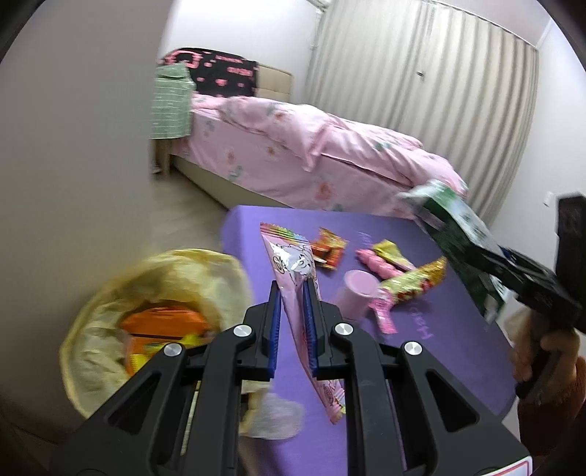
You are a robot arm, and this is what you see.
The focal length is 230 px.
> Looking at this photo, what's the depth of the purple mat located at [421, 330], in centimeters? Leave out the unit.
30.7
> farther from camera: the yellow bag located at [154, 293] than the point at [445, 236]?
Yes
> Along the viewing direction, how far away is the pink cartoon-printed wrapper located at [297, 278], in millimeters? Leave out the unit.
118
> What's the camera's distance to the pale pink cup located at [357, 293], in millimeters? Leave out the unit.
268
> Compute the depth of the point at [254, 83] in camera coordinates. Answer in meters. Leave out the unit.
1.885
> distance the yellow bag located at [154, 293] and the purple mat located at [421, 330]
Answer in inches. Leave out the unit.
16.7
